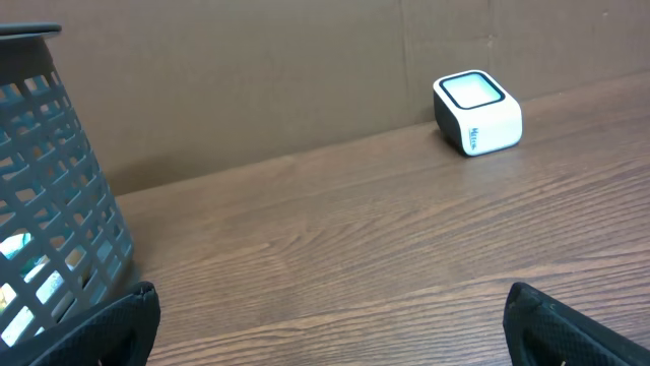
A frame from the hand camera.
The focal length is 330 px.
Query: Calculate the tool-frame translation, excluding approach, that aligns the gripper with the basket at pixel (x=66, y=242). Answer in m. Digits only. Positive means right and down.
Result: (-0.228, 0.100)
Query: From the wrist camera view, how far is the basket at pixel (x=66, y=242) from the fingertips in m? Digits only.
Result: 0.298
